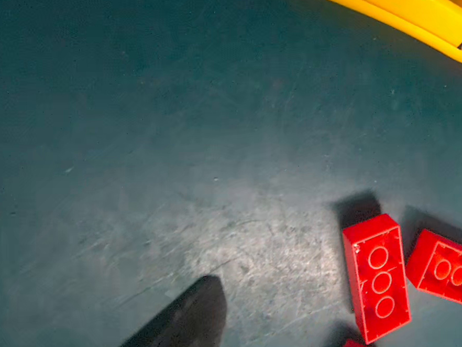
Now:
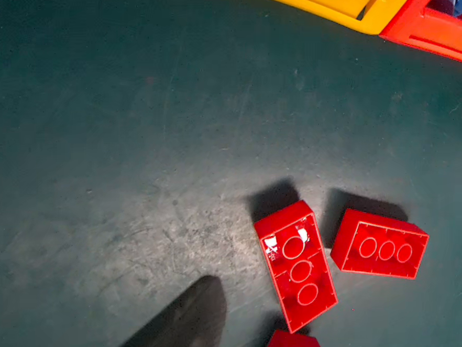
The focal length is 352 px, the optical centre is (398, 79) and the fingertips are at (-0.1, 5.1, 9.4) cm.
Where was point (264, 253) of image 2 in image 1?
[350, 260]
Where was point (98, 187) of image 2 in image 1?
[223, 176]
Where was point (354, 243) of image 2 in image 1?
[431, 263]
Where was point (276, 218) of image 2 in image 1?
[363, 227]
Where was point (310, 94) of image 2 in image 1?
[402, 114]
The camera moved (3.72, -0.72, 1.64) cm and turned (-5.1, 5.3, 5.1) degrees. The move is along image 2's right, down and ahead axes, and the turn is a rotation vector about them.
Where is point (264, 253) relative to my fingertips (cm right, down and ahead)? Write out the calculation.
In image 1: (350, 260)
Lens distortion: small
Corrected for the turn = (350, 260) rotated by (5.1, -5.3, -5.1) degrees = (334, 229)
Disparity in x = 334 - 264 = 70 px
Pixels from centre = 334 - 398 = -64 px
Depth = (focal length * move right - pixels from centre * move ahead) / disparity = (352 * 3.72 - (-64) * 1.64) / 70 = (1309.44 - (-104.96)) / 70 = 1414.4 / 70 = 20.2 cm
Right of the camera: about -7.7 cm
Down from the camera: about 9.3 cm
Offset = (right, down, depth) - fingertips = (-7.7, 9.3, 20.2) - (-0.1, 5.1, 9.4) = (-7.6, 4.2, 10.8) cm
Between the fingers? no
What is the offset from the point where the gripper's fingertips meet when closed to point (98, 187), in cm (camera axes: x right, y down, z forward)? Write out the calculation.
In image 1: (223, 176)
Lens distortion: small
Corrected for the turn = (223, 176) rotated by (5.1, -5.3, -5.1) degrees = (193, 164)
Disparity in x = 193 - 98 = 95 px
Pixels from centre = 193 - 398 = -205 px
Depth = (focal length * move right - pixels from centre * move ahead) / disparity = (352 * 3.72 - (-205) * 1.64) / 95 = (1309.44 - (-336.2)) / 95 = 1645.64 / 95 = 17.3 cm
Right of the camera: about -14.8 cm
Down from the camera: about 4.9 cm
Offset = (right, down, depth) - fingertips = (-14.8, 4.9, 17.3) - (-0.1, 5.1, 9.4) = (-14.7, -0.2, 7.9) cm
Between the fingers? no
